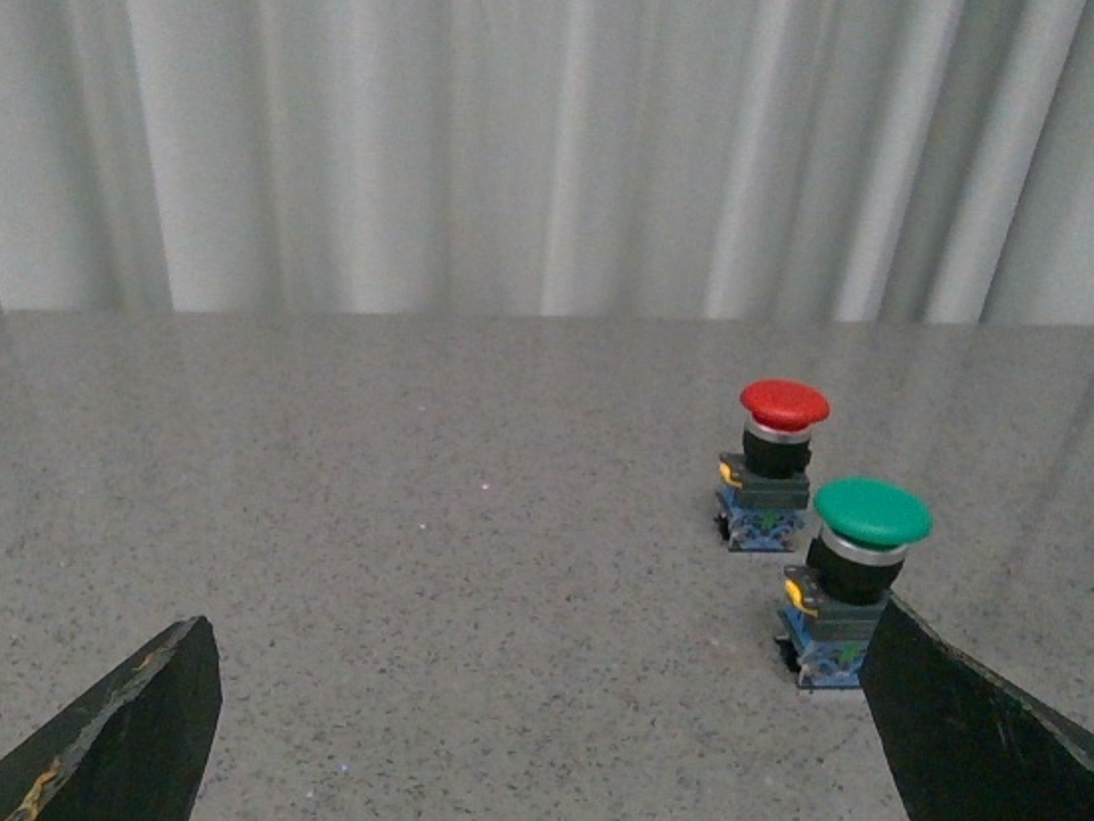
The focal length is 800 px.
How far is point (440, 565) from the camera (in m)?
0.371
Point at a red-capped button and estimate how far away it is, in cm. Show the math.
Location: (782, 406)
Opposite edges: (744, 406), (828, 406)
Apparent size = 828 - 744 = 84 px
Real size ≈ 3.5 cm
Depth = focal length · real size / apparent size = 800 · 3.5 / 84 = 33.3 cm
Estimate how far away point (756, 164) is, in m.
0.629
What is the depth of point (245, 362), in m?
0.594
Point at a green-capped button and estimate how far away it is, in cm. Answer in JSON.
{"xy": [870, 511], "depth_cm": 27.6}
